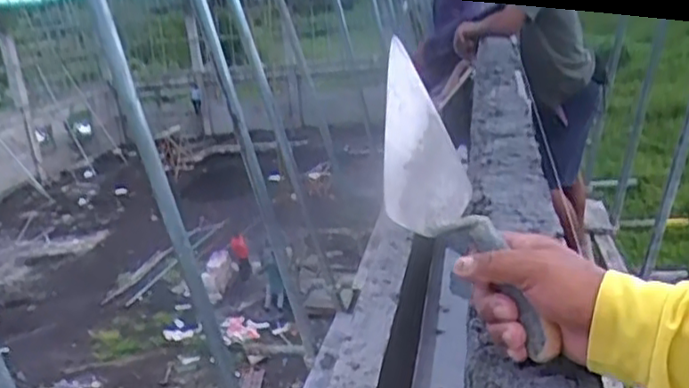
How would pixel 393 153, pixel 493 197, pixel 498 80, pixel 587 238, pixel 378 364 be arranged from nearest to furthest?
pixel 393 153 < pixel 493 197 < pixel 378 364 < pixel 498 80 < pixel 587 238

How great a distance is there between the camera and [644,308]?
0.460m

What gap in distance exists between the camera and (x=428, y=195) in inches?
22.83

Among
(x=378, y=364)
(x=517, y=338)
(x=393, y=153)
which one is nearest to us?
(x=517, y=338)

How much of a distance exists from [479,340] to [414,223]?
0.114 metres

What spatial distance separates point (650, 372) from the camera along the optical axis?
0.446 m

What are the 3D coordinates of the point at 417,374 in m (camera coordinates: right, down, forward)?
(0.177, 0.435, 1.650)

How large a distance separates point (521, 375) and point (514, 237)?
0.343 ft

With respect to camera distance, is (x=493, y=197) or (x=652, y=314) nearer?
(x=652, y=314)

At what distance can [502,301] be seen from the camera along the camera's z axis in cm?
51.5

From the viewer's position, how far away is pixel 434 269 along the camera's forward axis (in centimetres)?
207.4

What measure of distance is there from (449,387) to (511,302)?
1.250 m

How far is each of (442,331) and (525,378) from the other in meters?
1.422

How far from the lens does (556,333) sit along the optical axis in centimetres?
49.3

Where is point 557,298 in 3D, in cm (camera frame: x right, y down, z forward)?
(14.9, 7.3, 47.6)

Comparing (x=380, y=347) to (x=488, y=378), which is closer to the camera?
(x=488, y=378)

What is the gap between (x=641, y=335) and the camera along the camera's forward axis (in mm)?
455

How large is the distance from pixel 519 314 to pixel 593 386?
7.1cm

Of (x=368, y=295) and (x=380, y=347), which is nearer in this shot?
(x=380, y=347)

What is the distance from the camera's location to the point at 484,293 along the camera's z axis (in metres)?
0.524

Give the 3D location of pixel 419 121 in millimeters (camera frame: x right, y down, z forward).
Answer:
(65, -63, 592)

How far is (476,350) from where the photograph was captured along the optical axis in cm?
56.9
